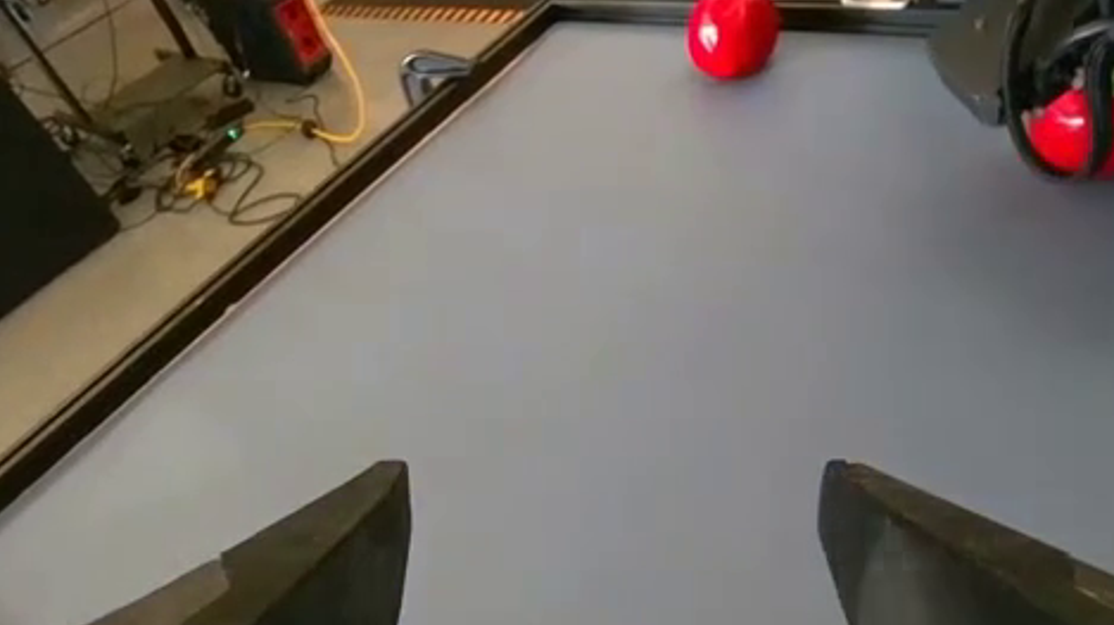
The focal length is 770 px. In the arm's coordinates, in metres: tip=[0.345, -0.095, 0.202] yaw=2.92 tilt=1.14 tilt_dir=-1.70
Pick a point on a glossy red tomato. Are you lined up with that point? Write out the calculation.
Glossy red tomato: at (1060, 127)
Spot straight below the gripper: below the image
Gap right in the image ≈ 0.220 m
Gap up in the image ≈ 0.287 m
Image right, in the arm's axes = (cos(yaw), sin(yaw)) = (cos(2.92), sin(2.92)) = (-0.976, 0.220)
Image up, in the arm's axes = (-sin(yaw), cos(yaw)) = (-0.220, -0.976)
Move = gap right × image right + gap up × image up = 0.220 × (-0.976, 0.220) + 0.287 × (-0.220, -0.976) = (-0.278, -0.232) m
Goal = tip + move = (0.345, -0.095) + (-0.278, -0.232) = (0.067, -0.327) m
Length of the move = √((-0.278)² + (-0.232)²) = 0.362 m
Lined up (within 0.02 m)? 0.362 ≥ 0.02, so no
